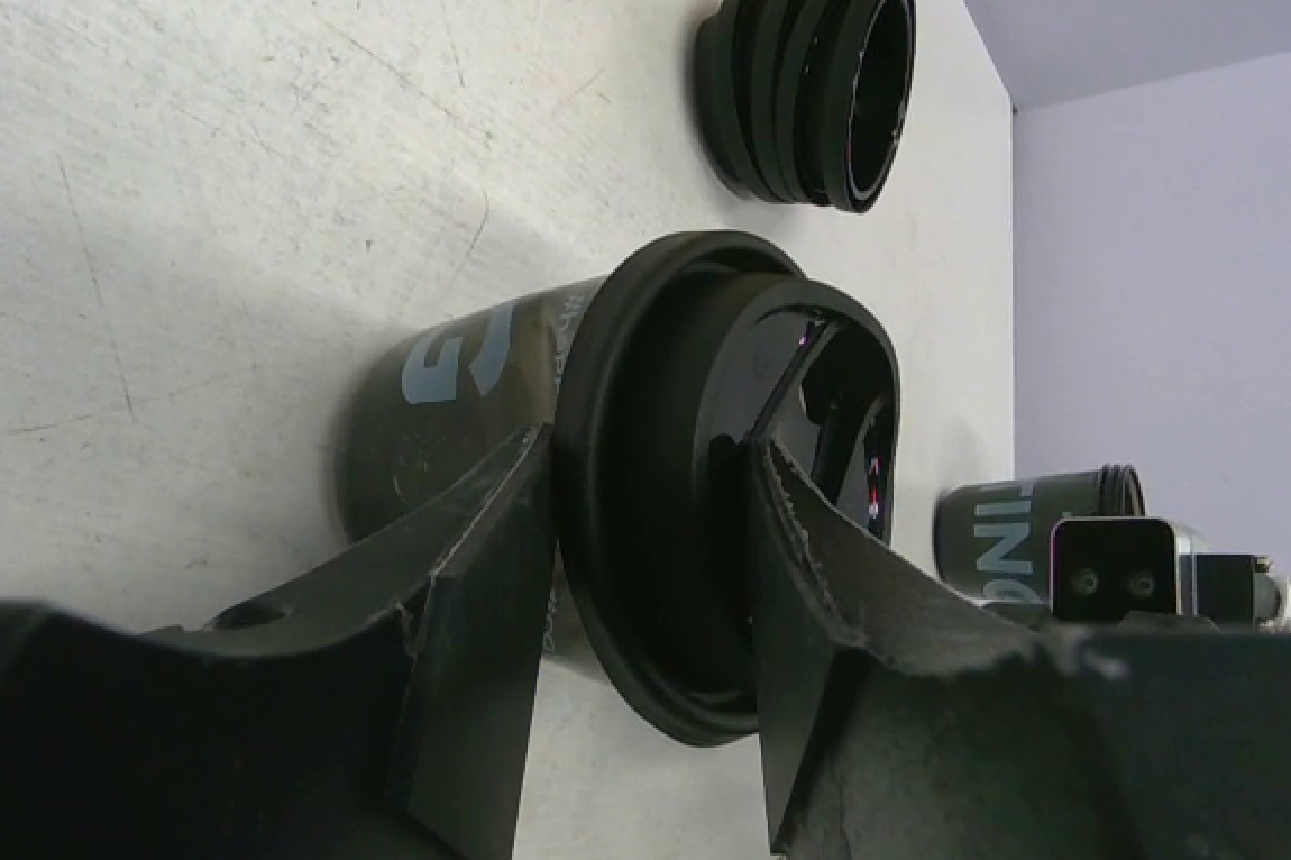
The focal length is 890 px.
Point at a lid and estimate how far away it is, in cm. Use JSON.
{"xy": [658, 472], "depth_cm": 13.4}
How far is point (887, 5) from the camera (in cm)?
32.8
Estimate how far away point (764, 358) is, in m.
0.15
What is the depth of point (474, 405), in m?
0.17
